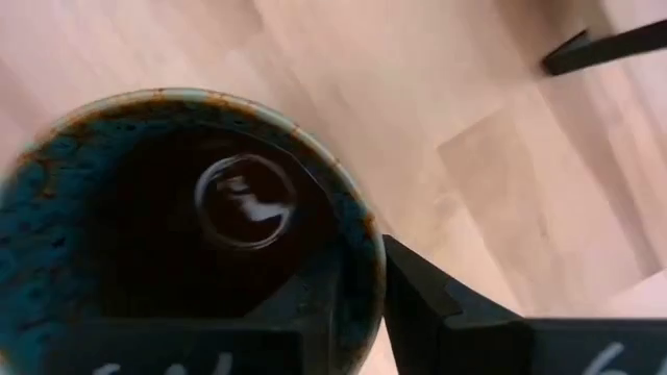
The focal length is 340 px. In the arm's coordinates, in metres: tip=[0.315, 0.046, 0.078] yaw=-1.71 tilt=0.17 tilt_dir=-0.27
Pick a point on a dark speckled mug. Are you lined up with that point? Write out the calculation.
Dark speckled mug: at (49, 259)
Spot straight below the gripper: (363, 247)
Error right in the picture ≈ -0.091 m
Error up in the picture ≈ 0.000 m
Picture right, in the arm's axes = (cos(yaw), sin(yaw)) = (cos(-1.71), sin(-1.71)) = (-0.139, -0.990)
Picture up, in the arm's axes = (-sin(yaw), cos(yaw)) = (0.990, -0.139)
Move = error right × picture right + error up × picture up = -0.091 × (-0.139, -0.990) + 0.000 × (0.990, -0.139) = (0.013, 0.090) m
Target = tip + move = (0.315, 0.046) + (0.013, 0.090) = (0.328, 0.136) m
Distance to move = √(0.013² + 0.090²) = 0.091 m
Lined up (within 0.02 m)? 0.091 ≥ 0.02, so no
